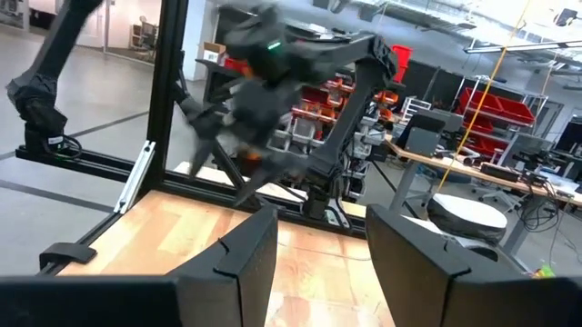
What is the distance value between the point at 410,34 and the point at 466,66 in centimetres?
96.3

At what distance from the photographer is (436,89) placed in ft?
13.79

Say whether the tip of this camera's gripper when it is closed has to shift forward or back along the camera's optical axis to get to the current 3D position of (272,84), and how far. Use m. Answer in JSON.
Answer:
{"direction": "forward", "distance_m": 0.277}

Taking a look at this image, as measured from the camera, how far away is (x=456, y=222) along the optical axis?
1722mm

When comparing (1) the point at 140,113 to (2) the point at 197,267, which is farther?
(1) the point at 140,113

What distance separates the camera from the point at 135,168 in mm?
567

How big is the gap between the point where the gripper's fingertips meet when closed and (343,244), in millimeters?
556

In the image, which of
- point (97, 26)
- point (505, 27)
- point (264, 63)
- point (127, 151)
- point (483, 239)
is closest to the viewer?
point (264, 63)

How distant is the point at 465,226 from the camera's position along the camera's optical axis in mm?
1700

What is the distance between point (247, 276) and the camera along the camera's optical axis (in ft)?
0.21

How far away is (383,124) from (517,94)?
3.22 metres

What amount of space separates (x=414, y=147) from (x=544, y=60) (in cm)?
372.3

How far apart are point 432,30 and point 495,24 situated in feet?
2.64

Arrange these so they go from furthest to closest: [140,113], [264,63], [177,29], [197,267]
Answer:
[140,113], [177,29], [264,63], [197,267]

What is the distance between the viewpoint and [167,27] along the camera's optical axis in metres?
0.53

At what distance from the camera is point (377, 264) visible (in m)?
0.09

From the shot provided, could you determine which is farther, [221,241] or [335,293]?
[335,293]

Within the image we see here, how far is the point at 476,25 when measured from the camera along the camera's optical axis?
13.369 ft

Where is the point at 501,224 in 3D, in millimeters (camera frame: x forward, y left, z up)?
(1737, -1244, -365)

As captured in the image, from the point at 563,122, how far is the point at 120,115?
19.047 ft

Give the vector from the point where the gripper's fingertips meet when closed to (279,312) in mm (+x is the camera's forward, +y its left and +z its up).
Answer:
(309, 29, -195)

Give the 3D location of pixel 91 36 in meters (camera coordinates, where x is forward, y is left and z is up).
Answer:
(4.659, 3.227, 2.034)

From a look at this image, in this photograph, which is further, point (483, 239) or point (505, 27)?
point (505, 27)

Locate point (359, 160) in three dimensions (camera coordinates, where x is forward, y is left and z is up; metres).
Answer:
(2.270, -0.515, 0.026)

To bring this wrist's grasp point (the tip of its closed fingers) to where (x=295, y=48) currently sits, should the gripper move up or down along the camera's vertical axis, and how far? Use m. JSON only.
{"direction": "up", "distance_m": 0.176}

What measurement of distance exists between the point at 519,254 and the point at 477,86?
8.419 ft

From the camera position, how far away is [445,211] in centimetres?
177.2
